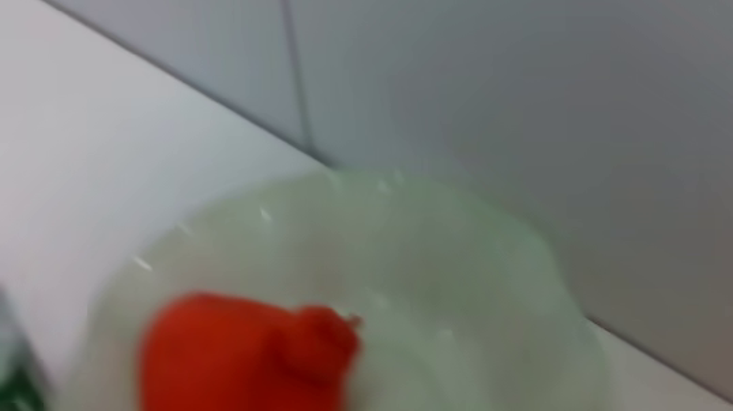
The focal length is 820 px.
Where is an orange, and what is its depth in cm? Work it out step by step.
Position in the image: (247, 372)
Edge pixels: (141, 369), (349, 369)
Span in pixels = 349 - 141 = 208 px
Actual span: about 8.0 cm
Depth = focal length * actual span / span in pixels = 820 * 8.0 / 208 = 31.5 cm
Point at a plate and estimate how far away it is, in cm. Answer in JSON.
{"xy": [450, 270], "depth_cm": 39.5}
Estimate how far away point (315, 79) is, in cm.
45.4
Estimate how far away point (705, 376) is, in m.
0.378
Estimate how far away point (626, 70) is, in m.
0.314
